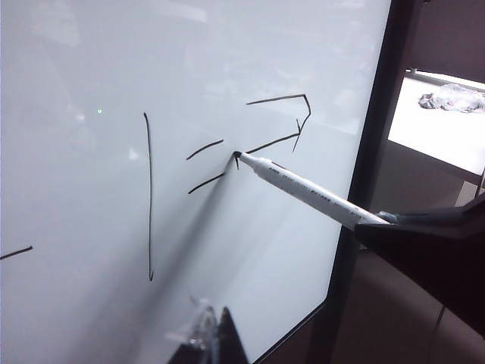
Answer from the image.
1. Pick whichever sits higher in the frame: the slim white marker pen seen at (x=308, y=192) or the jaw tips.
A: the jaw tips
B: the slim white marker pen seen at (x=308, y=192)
B
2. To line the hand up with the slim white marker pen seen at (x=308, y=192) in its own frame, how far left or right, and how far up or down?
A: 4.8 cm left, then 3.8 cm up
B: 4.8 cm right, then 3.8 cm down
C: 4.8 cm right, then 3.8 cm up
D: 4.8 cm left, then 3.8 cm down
B
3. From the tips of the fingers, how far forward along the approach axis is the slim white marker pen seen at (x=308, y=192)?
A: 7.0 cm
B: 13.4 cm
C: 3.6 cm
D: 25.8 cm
B
